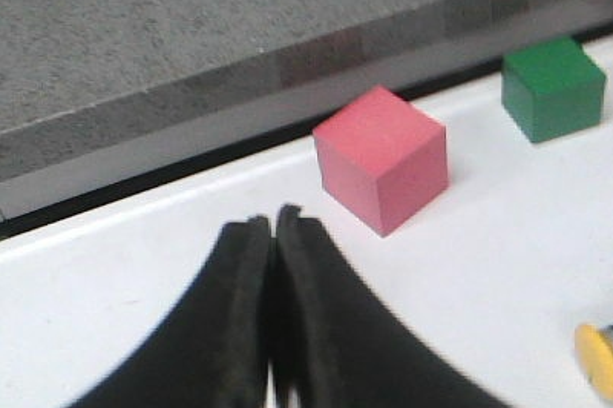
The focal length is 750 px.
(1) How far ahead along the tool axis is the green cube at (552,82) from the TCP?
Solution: 0.366 m
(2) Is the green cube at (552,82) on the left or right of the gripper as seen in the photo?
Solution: right
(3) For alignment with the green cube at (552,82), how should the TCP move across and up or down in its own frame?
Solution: right by 0.190 m / down by 0.091 m
